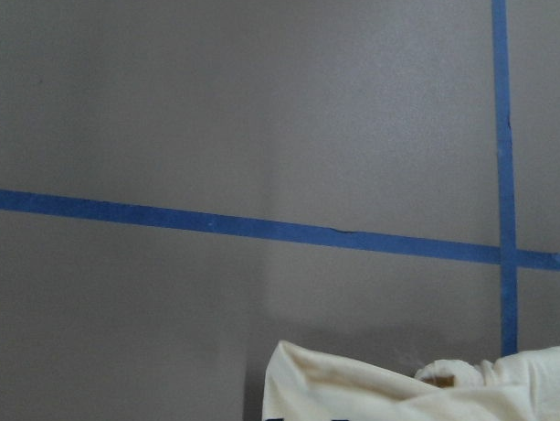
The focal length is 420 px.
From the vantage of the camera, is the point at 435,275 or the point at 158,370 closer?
the point at 158,370

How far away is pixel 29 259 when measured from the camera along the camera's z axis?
0.207 m

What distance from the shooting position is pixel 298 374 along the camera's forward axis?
0.205m

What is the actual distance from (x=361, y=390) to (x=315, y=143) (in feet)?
0.429

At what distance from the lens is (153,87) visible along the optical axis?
0.766 feet

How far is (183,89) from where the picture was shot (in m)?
0.235

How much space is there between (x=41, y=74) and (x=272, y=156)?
13.1 centimetres

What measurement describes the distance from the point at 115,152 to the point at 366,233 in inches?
5.54

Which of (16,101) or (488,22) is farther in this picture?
(488,22)

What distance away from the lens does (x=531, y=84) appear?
0.264 m

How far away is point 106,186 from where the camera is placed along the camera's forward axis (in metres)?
0.219

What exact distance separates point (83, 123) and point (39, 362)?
0.397ft

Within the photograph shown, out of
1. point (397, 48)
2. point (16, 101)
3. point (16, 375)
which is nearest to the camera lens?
point (16, 375)

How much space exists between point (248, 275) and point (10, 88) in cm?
15.9

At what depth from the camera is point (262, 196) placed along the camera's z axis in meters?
0.228

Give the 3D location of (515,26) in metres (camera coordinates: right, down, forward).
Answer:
(0.150, -0.117, 0.271)

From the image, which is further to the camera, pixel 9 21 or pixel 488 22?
pixel 488 22

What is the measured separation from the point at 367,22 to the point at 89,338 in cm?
23.3

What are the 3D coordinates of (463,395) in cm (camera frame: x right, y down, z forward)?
(9.0, 9.0, 20.6)

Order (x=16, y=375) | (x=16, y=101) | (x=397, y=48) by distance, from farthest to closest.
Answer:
(x=397, y=48)
(x=16, y=101)
(x=16, y=375)

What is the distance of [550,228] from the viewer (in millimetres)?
246

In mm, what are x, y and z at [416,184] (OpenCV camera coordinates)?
(77, -15, 241)

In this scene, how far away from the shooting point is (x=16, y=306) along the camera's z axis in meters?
0.202
